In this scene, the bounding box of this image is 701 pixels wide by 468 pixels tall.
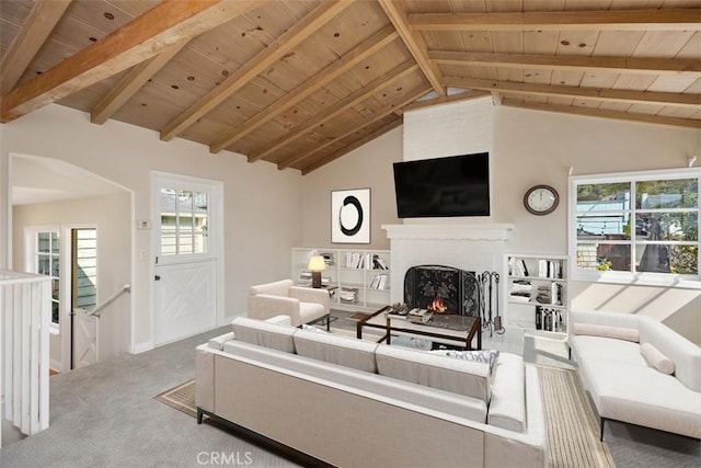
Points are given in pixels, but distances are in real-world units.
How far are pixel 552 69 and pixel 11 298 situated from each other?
4985 mm

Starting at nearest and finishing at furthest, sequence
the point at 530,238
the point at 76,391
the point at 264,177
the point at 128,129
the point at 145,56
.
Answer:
the point at 145,56
the point at 76,391
the point at 128,129
the point at 530,238
the point at 264,177

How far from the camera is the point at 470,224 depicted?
447 cm

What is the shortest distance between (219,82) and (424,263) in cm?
343

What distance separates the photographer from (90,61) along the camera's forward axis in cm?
200

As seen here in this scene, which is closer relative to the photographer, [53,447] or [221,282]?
[53,447]

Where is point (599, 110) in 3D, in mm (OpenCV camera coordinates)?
(3047, -1513, 3936)

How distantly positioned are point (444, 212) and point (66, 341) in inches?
233

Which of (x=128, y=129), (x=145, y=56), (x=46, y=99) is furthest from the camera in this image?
(x=128, y=129)

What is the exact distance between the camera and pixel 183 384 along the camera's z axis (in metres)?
2.99

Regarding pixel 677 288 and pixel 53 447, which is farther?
pixel 677 288

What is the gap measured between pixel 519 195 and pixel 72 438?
17.0ft

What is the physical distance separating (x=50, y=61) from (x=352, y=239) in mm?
4341

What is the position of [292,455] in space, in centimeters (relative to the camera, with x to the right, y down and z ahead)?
(-37, 141, 206)

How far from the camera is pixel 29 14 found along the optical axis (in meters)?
2.11

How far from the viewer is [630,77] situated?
9.78 ft

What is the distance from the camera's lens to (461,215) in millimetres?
4395

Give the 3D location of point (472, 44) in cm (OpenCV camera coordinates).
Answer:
(120, -187, 317)

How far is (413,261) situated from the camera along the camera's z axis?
4.79m

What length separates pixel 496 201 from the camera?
4574mm

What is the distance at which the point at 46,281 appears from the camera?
7.74 feet

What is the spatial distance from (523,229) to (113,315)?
549 centimetres

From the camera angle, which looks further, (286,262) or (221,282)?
(286,262)
